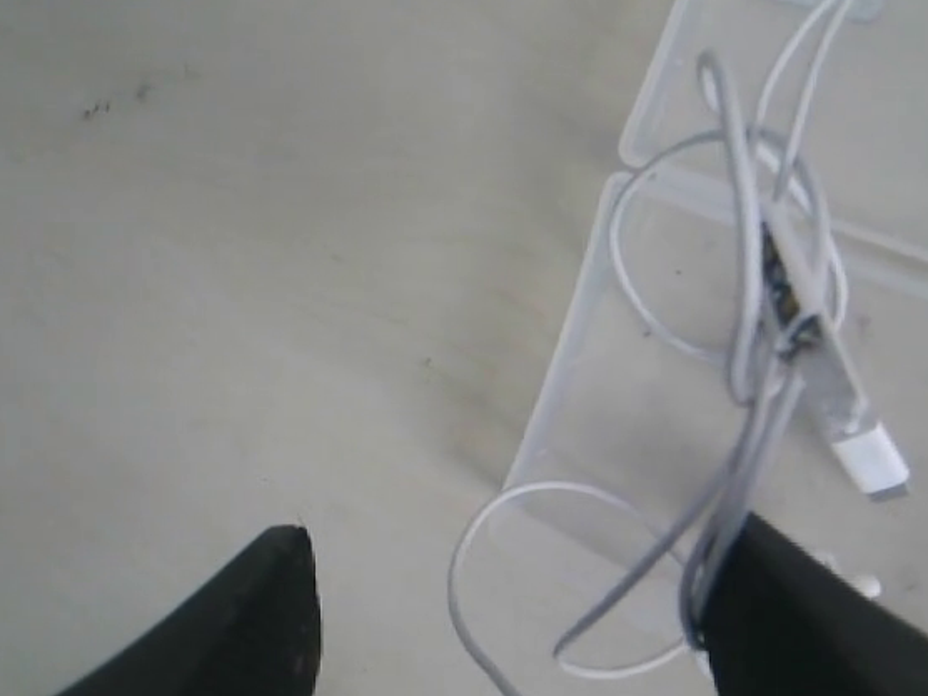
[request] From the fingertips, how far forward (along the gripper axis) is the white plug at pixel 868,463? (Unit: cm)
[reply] 5.0
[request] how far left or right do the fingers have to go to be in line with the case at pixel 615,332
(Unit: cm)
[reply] right 2.8
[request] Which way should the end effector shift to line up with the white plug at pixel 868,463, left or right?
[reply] right
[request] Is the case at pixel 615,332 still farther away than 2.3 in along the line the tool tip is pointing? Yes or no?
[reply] Yes.
